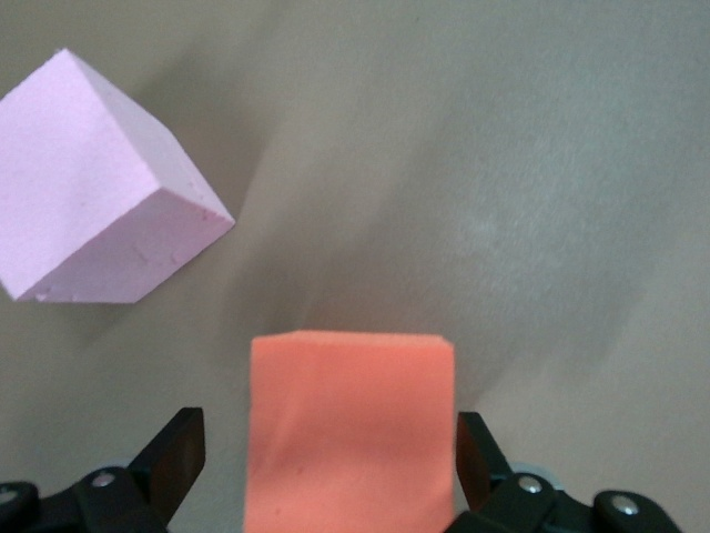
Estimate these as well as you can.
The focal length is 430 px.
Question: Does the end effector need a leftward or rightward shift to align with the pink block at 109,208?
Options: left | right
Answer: left

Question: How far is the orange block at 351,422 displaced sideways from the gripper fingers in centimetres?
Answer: right 0.8 centimetres

